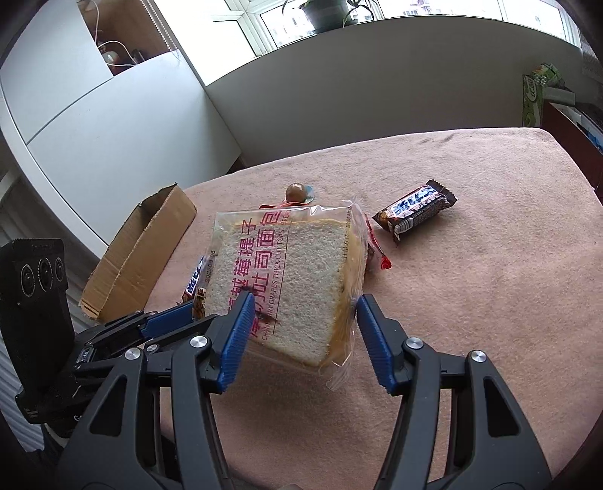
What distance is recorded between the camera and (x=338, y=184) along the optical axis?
27.1 centimetres

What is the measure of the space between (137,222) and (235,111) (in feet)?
1.820

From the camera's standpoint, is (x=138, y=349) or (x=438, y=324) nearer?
(x=138, y=349)

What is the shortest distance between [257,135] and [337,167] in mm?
622

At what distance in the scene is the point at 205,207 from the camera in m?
0.373

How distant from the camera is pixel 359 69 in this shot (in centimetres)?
54.2

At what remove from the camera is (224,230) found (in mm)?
150

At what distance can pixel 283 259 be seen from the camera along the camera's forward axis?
0.393ft

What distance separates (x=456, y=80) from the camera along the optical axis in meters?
0.466

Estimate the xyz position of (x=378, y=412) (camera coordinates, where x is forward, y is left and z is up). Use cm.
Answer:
(10.8, -4.7, -10.8)

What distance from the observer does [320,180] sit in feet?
0.953

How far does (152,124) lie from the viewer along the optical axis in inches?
19.60

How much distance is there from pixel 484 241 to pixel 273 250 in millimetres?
168

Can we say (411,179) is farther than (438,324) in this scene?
Yes

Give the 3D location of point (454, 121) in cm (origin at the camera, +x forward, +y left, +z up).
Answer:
(57.3, -49.9, 38.2)

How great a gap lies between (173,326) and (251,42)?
1527 millimetres

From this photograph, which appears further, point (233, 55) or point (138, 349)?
point (233, 55)
